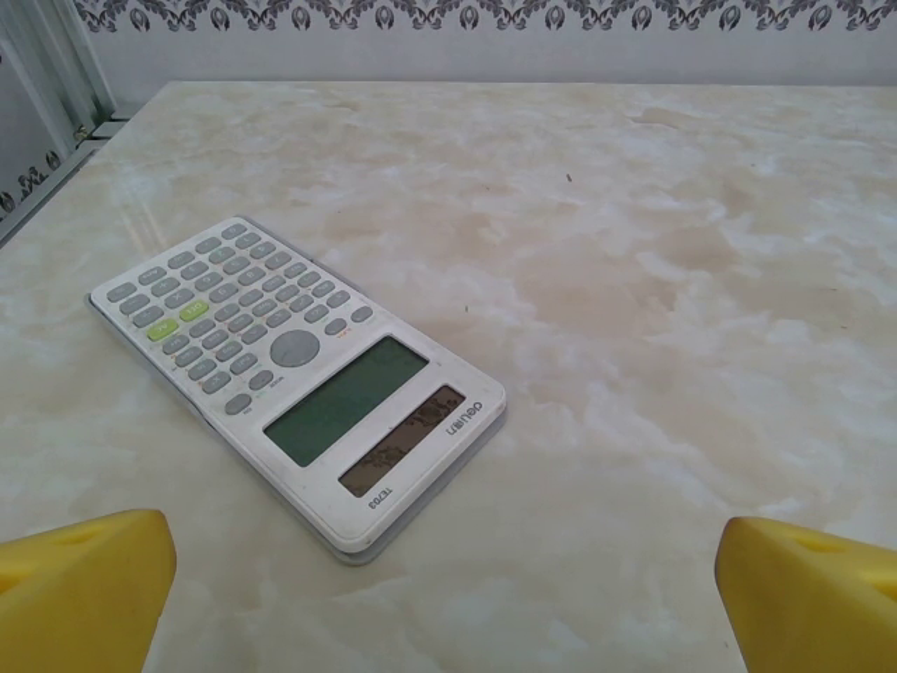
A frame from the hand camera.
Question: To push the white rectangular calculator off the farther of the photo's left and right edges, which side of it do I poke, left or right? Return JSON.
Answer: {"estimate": "left"}

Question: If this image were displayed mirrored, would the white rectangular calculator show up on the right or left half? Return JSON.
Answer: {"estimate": "right"}

